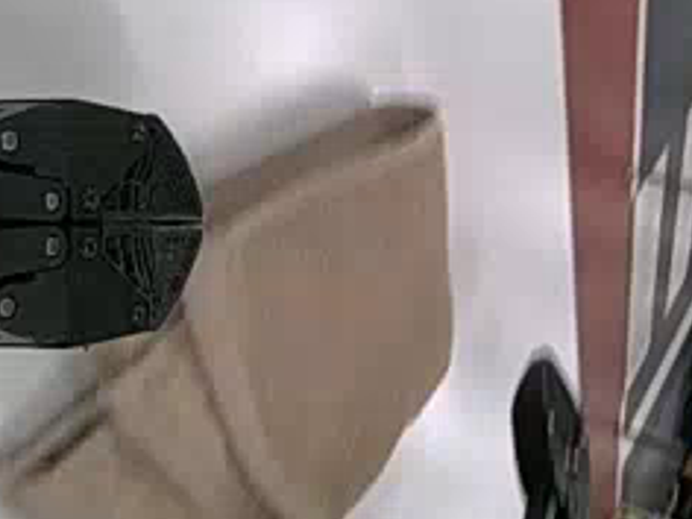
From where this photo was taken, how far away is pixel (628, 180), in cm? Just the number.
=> 330.0
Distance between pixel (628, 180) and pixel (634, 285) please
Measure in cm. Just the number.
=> 96.0
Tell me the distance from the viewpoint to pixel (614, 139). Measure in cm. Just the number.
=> 297.5
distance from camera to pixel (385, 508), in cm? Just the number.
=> 49.1
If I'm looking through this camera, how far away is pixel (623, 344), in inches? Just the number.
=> 165.8
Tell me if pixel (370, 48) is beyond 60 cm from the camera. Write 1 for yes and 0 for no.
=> 0
